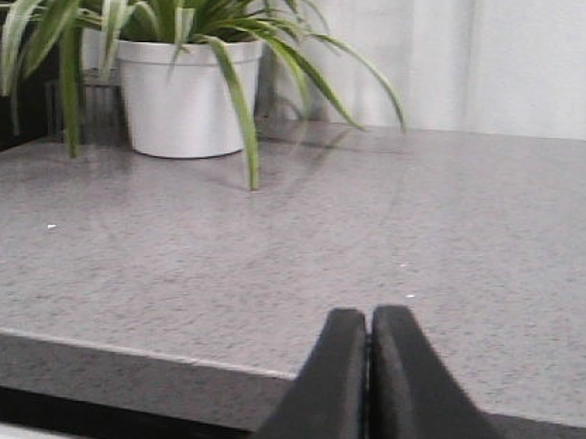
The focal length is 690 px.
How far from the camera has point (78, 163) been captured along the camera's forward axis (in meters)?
0.760

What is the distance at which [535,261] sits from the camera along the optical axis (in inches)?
20.31

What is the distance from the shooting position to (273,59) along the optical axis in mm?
955

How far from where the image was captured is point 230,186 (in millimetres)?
685

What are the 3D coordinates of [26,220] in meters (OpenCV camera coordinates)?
(-0.221, 0.000, 0.596)

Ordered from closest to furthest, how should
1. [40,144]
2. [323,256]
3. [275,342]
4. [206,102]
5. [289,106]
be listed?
1. [275,342]
2. [323,256]
3. [206,102]
4. [40,144]
5. [289,106]

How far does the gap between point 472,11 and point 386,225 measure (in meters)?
0.418

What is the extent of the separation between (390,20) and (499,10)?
14.2 cm

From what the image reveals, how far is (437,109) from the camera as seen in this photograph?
0.922 m

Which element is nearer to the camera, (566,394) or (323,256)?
(566,394)

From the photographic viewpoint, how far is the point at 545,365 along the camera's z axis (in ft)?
1.246

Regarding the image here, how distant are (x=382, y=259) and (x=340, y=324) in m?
0.414

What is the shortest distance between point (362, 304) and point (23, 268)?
0.241 m

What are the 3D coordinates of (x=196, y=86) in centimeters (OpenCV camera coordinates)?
(-10.2, -14.1, 73.6)

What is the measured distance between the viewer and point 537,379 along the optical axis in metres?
0.368

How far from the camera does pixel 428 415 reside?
3.27 inches

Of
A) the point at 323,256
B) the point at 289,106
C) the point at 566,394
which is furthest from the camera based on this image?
the point at 289,106

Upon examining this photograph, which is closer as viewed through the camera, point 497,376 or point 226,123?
point 497,376

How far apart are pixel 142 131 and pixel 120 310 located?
14.71 inches

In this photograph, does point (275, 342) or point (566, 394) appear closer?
point (566, 394)

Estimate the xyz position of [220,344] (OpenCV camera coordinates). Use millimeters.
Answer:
(-41, 71, 405)

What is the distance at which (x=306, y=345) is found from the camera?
15.81 inches

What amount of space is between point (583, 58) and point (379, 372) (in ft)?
2.817
